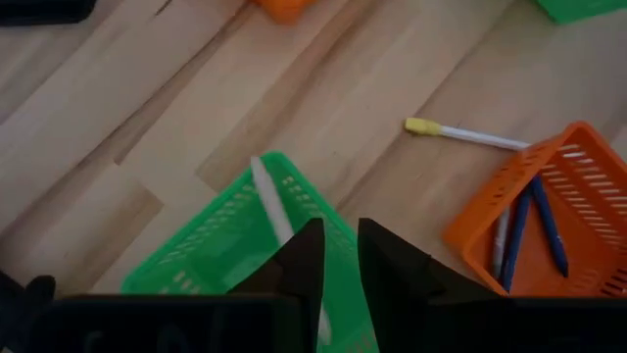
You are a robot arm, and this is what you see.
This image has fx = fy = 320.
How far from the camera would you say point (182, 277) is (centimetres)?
About 21.3 cm.
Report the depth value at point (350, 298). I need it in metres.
That's 0.227 m.
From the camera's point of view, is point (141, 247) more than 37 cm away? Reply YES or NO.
NO
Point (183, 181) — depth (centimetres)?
About 21.6 cm from the camera.
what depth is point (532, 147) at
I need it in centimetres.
Roughly 22.6 cm.
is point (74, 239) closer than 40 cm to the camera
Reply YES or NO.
YES
